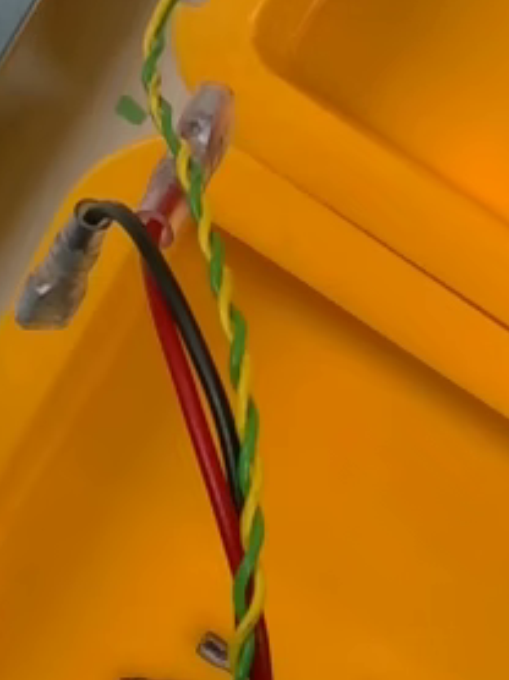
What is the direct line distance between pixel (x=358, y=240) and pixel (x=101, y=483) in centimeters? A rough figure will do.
about 12 cm
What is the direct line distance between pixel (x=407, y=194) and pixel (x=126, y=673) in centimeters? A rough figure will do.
about 18 cm
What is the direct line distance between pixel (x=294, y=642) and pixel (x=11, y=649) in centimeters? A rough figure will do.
about 9 cm
